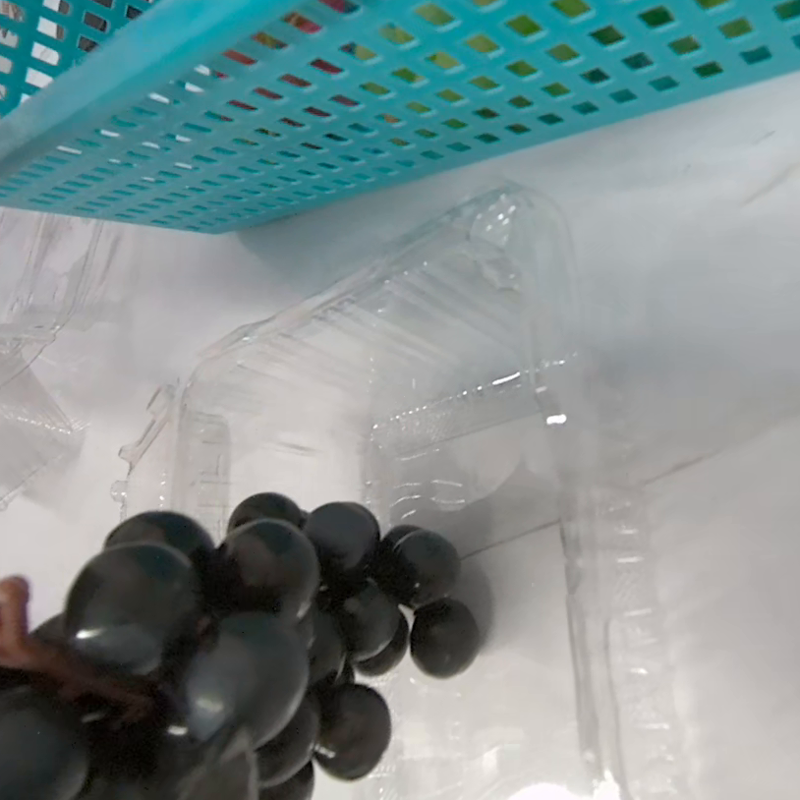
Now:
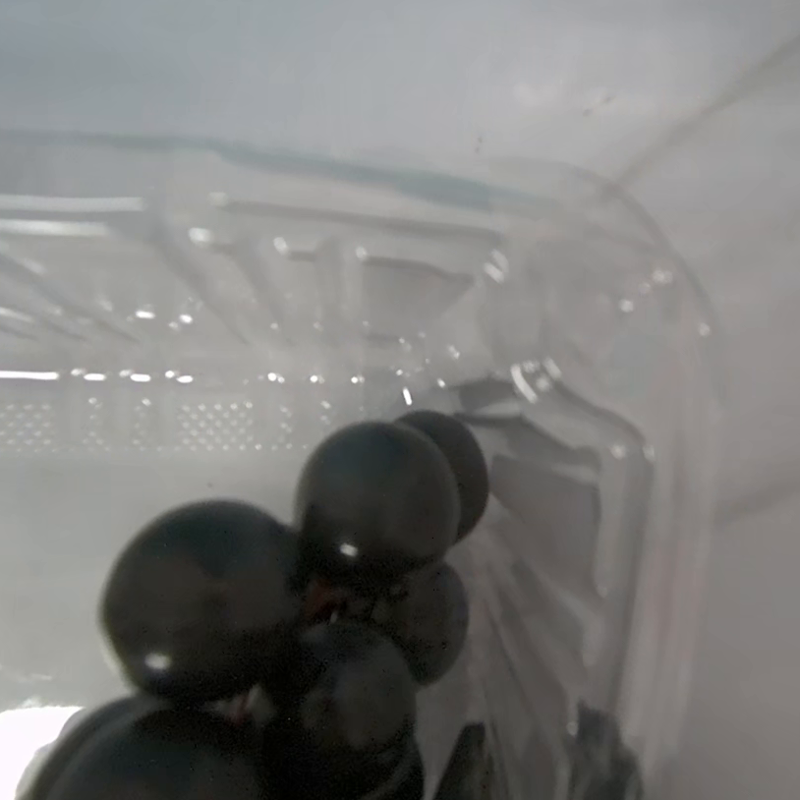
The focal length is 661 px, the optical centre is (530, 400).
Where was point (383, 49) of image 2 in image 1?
[626, 124]
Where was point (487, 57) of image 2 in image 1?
[688, 120]
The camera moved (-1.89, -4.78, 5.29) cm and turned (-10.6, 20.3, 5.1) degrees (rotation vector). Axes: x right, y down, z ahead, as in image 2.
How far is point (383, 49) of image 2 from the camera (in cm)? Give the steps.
Same point in image 1: (626, 124)
Lens distortion: small, but non-square pixels can throw off triangulation
Depth ≈ 10.8 cm
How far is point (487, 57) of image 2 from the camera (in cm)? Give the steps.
Same point in image 1: (688, 120)
Lens distortion: small, but non-square pixels can throw off triangulation
Depth ≈ 10.4 cm
